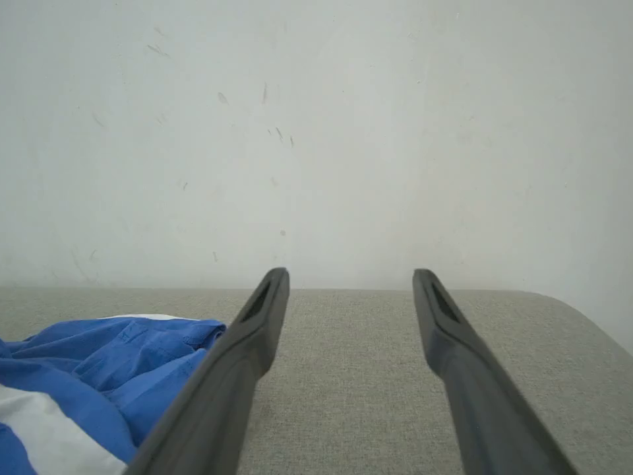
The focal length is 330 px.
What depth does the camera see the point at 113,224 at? That's 600 mm.
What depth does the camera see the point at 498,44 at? That's 404 mm.
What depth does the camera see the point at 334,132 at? That's 482 mm.
